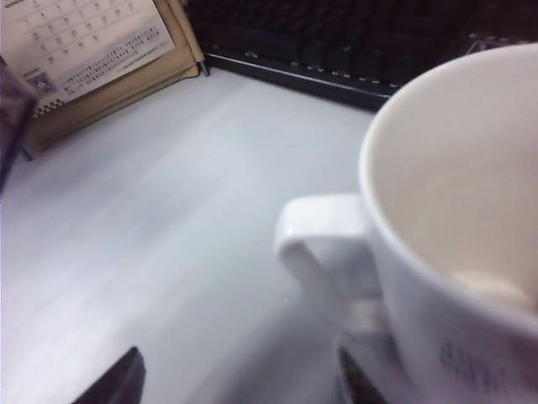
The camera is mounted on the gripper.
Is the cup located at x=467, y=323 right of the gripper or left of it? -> Right.
